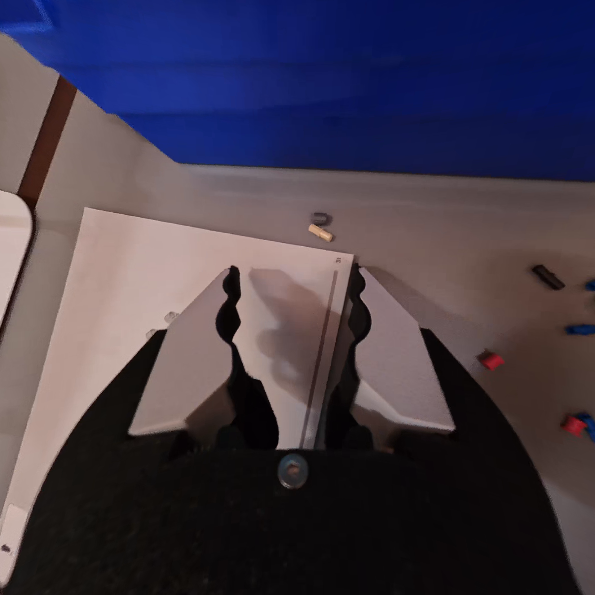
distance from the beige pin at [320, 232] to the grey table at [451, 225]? 7.9 centimetres
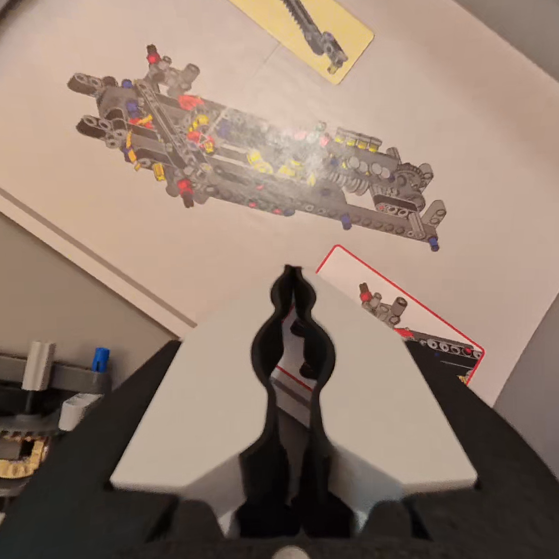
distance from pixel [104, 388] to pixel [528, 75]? 22.7 centimetres
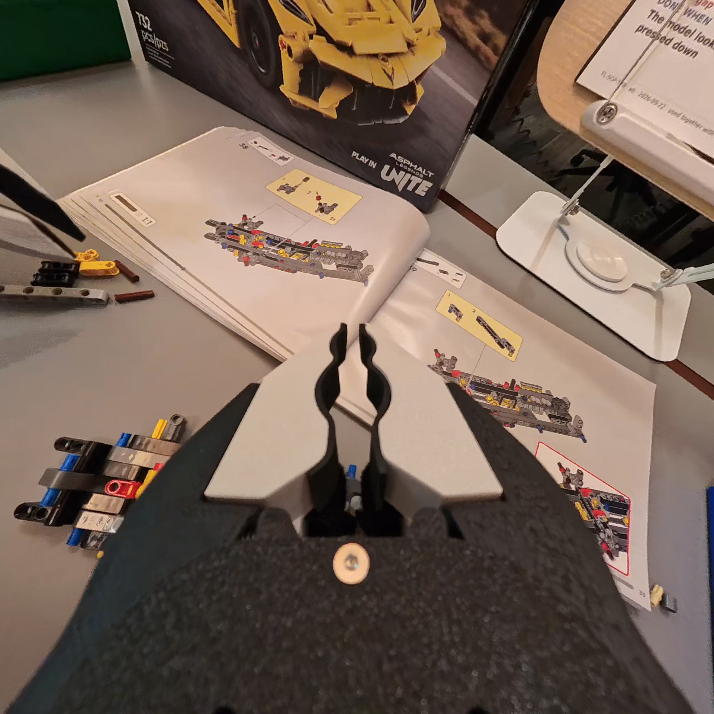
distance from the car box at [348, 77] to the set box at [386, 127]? 5.3 centimetres
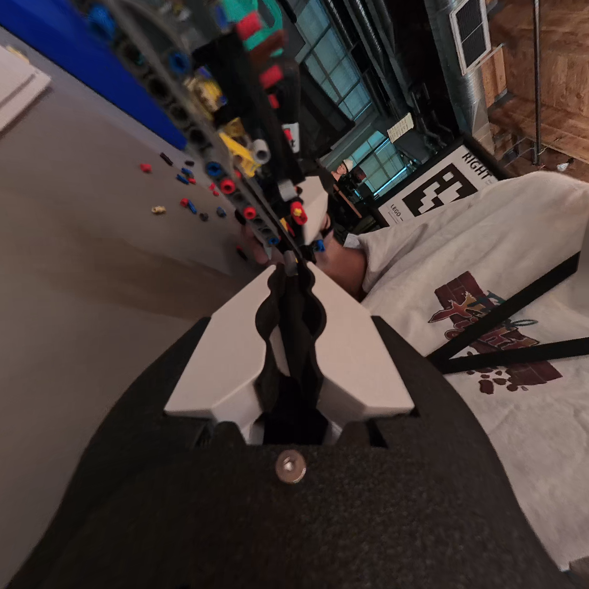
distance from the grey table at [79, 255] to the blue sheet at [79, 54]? 25.7 centimetres
